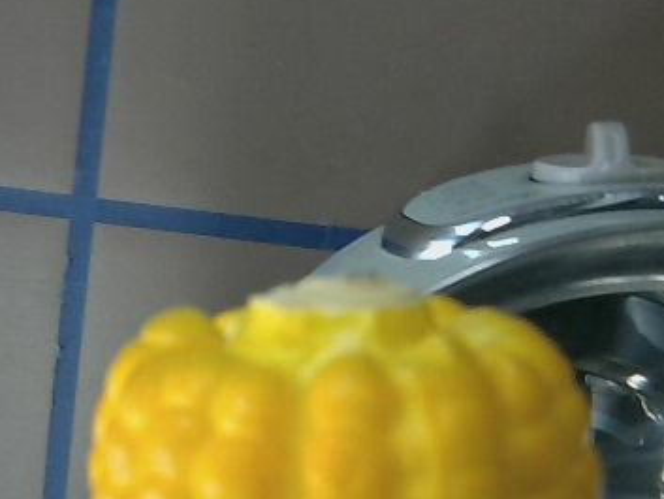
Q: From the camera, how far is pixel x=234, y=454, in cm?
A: 8.3cm
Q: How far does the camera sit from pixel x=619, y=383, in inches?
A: 12.9in
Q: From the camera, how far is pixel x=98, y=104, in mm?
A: 340mm
